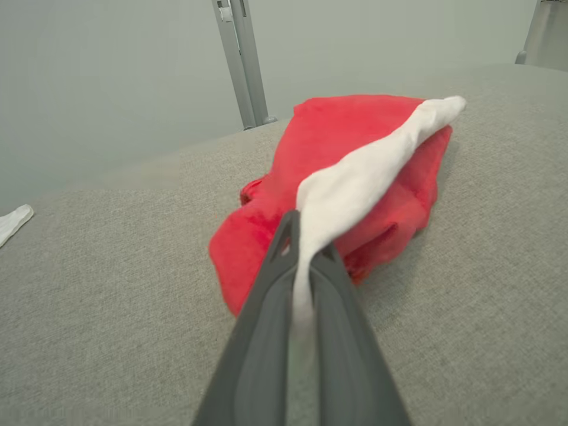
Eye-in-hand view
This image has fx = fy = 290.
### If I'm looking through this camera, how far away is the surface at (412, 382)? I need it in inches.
5.3in

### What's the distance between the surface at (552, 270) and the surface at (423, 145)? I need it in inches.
4.3in

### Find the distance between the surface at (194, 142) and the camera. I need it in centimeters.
68.6cm

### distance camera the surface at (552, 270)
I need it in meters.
0.166m

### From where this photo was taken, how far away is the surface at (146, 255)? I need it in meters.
0.219m

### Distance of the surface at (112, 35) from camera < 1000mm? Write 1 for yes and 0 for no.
1

